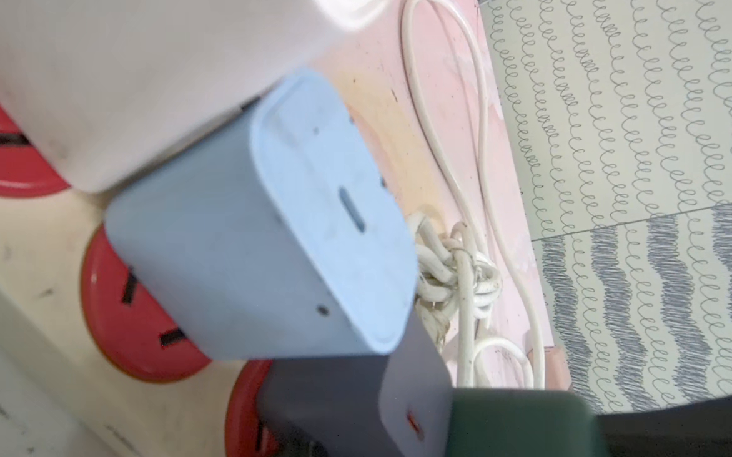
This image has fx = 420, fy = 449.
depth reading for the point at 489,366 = 337mm
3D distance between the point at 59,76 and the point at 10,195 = 21mm
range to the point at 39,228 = 63mm
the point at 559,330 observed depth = 619mm
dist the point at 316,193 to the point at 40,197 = 48mm
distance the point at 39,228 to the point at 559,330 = 649mm
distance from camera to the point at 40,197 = 64mm
